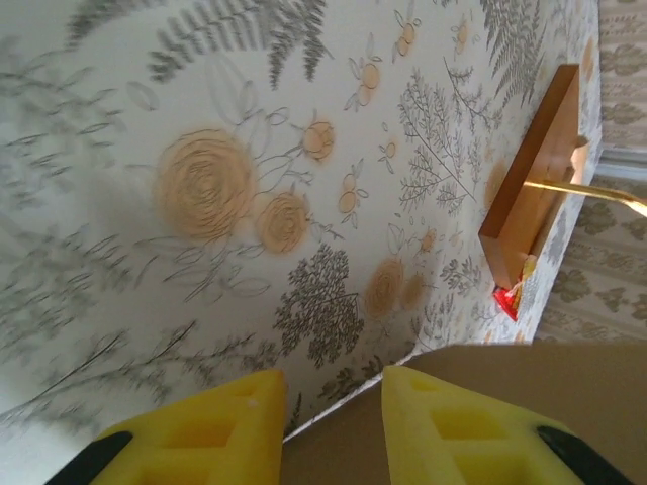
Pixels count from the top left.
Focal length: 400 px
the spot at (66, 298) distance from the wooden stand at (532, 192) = 39.9 cm
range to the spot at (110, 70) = 10.7 cm
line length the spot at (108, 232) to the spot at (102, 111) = 3.5 cm
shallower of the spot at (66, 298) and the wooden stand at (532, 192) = the spot at (66, 298)
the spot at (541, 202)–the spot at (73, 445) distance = 45.2 cm
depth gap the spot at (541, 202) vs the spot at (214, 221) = 28.4 cm
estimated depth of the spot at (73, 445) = 12.8 cm
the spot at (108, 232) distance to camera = 11.8 cm
